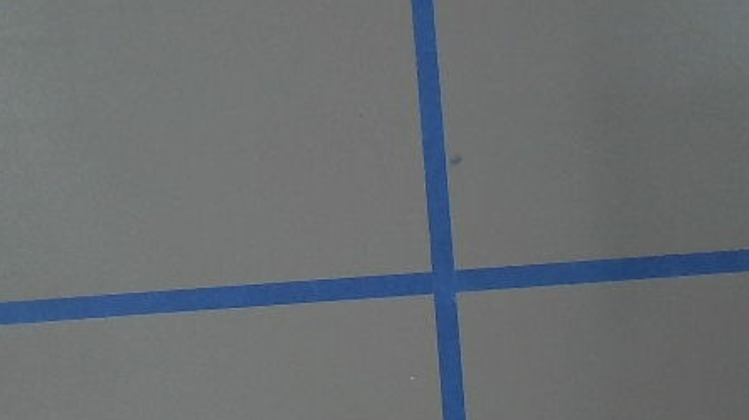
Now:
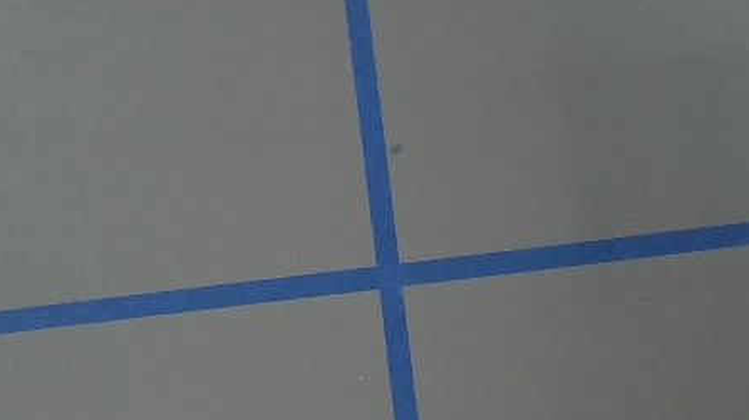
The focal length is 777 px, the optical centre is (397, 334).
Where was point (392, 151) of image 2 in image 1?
[452, 162]
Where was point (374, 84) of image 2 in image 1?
[437, 97]
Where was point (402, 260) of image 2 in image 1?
[457, 267]
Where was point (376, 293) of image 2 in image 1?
[430, 298]
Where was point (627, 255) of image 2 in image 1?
[673, 272]
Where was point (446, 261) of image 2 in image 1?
[499, 270]
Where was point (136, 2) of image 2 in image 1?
[212, 8]
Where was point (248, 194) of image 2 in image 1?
[312, 197]
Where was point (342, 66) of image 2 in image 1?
[407, 78]
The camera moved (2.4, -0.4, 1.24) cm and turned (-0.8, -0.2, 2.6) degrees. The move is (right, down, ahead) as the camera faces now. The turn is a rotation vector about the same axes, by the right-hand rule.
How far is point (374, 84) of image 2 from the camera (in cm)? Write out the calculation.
In image 1: (437, 97)
Lens distortion: small
Corrected for the turn = (437, 97) rotated by (0.8, 0.2, -2.6) degrees = (429, 83)
Disparity in x = 429 - 374 = 55 px
Pixels from centre = 429 - 397 = 32 px
Depth = (focal length * move right - pixels from centre * move ahead) / disparity = (777 * 2.4 - 32 * 1.24) / 55 = (1864.8 - 39.68) / 55 = 1825.12 / 55 = 33.2 cm
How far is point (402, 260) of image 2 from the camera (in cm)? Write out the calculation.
In image 1: (457, 267)
Lens distortion: small
Corrected for the turn = (457, 267) rotated by (0.8, 0.2, -2.6) degrees = (456, 253)
Disparity in x = 456 - 402 = 54 px
Pixels from centre = 456 - 397 = 59 px
Depth = (focal length * move right - pixels from centre * move ahead) / disparity = (777 * 2.4 - 59 * 1.24) / 54 = (1864.8 - 73.16) / 54 = 1791.64 / 54 = 33.2 cm
